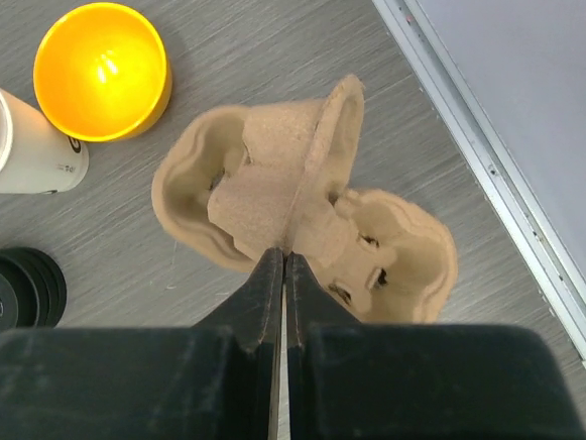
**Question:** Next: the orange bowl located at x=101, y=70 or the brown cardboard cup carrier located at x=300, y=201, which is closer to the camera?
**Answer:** the brown cardboard cup carrier

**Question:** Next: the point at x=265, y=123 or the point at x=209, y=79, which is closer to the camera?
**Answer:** the point at x=265, y=123

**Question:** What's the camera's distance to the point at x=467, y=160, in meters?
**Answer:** 0.34 m

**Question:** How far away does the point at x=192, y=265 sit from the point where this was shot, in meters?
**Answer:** 0.36 m

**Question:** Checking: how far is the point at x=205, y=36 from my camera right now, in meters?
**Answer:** 0.36 m

